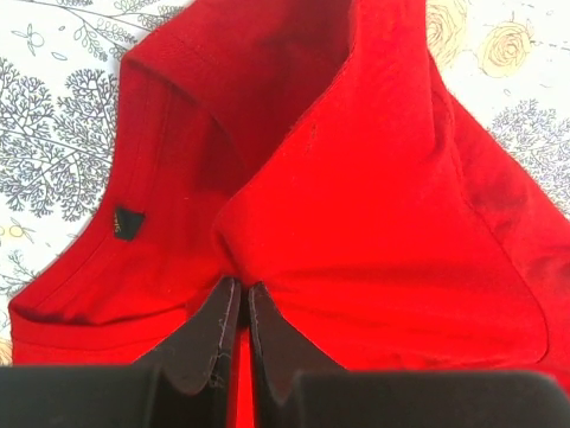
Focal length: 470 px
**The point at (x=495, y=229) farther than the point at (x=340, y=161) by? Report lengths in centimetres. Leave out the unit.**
6

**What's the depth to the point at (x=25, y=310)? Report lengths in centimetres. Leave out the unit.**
25

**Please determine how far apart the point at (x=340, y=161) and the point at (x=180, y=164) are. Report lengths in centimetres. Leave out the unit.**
8

